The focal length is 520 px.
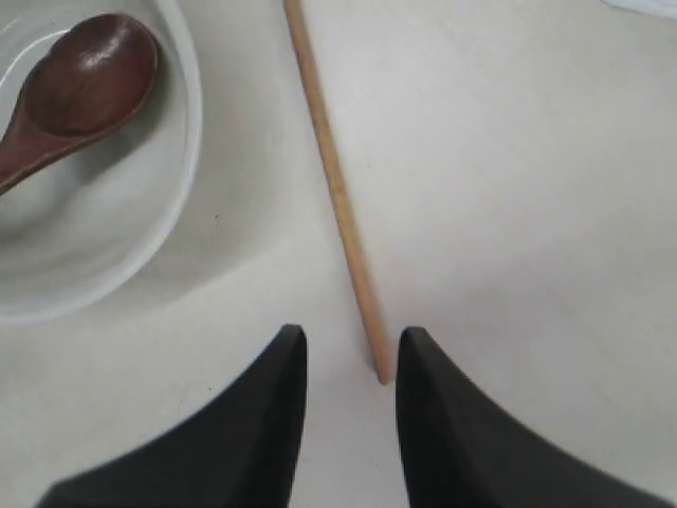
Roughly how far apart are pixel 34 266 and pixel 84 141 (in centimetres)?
4.8

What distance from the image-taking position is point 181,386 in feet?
0.689

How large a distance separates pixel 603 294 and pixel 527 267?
2.9 centimetres

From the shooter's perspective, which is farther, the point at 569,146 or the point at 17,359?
the point at 17,359

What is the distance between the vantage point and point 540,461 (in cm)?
6.6

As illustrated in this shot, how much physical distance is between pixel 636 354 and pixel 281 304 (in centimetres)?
13.3

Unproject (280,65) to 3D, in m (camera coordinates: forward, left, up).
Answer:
(0.197, 0.021, 0.064)

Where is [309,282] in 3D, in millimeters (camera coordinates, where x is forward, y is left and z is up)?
(203, 11, -19)

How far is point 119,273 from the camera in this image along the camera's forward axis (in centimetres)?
15.5

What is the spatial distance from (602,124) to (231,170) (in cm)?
13.8

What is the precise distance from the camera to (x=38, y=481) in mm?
219

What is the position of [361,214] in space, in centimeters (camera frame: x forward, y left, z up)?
(19.9, -0.9, 0.7)

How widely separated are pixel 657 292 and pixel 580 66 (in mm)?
86

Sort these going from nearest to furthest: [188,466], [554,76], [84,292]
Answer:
[188,466] → [84,292] → [554,76]

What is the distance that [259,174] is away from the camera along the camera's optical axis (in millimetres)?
201

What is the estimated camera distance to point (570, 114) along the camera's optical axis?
18.9cm

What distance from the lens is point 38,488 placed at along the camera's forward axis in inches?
8.63

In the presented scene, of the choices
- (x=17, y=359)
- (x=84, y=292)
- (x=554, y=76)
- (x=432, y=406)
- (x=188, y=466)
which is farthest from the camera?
(x=17, y=359)

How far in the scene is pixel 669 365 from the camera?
0.192 metres

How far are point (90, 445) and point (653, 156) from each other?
24.4cm

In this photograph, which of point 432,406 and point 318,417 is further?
point 318,417

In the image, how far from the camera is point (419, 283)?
199mm

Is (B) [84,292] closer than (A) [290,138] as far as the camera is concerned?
Yes
